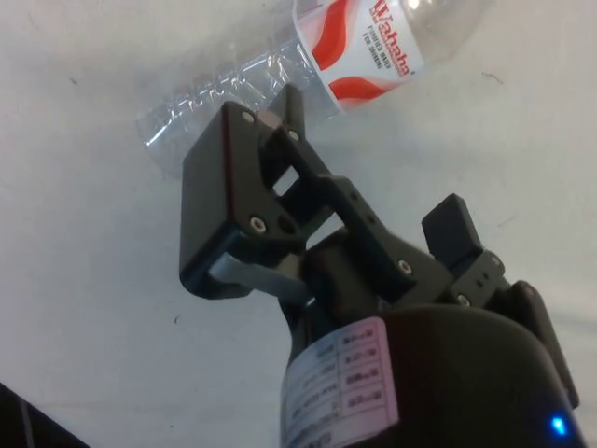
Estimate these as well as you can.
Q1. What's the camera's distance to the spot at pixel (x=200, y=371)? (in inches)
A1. 23.1 inches

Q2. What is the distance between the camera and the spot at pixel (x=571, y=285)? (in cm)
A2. 49.7 centimetres

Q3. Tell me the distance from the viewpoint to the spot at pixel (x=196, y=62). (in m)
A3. 0.343 metres

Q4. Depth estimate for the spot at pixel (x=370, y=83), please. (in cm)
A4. 28.5 centimetres

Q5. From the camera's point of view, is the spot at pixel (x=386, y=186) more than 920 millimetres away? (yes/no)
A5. no

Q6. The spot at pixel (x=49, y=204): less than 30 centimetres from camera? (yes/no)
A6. no

